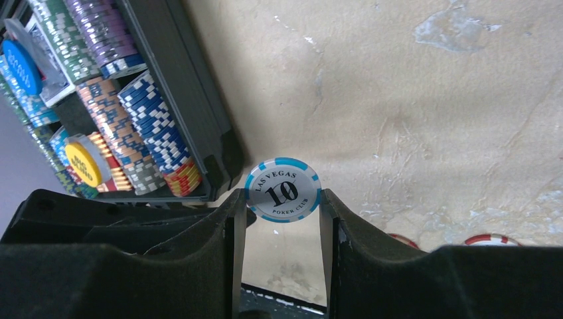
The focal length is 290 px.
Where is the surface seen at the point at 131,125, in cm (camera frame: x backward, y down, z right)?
(-24.4, -3.3, -13.3)

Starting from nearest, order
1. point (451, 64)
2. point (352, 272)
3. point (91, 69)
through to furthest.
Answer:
point (352, 272) < point (451, 64) < point (91, 69)

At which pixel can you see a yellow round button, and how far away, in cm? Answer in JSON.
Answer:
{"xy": [85, 164], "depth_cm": 28.5}

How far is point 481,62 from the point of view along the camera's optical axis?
145 mm

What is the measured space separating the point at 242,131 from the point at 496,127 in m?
0.184

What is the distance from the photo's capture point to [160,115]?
0.214 meters

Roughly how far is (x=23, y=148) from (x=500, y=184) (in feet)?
2.662

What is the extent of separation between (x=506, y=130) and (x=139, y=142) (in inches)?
10.40

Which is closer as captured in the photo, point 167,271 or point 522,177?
point 167,271

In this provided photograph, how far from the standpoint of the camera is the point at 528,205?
163 mm

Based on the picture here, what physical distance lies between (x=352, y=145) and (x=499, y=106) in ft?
0.286

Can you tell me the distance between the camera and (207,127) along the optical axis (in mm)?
227

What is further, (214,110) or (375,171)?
(214,110)

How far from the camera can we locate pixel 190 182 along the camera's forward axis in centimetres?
23.2

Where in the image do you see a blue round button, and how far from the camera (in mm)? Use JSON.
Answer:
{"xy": [20, 66], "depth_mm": 263}

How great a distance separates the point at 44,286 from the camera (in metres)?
0.032

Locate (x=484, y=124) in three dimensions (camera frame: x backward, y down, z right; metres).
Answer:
(-0.157, -0.022, 0.108)

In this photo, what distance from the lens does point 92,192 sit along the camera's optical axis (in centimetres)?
35.7

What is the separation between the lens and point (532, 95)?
0.140 metres
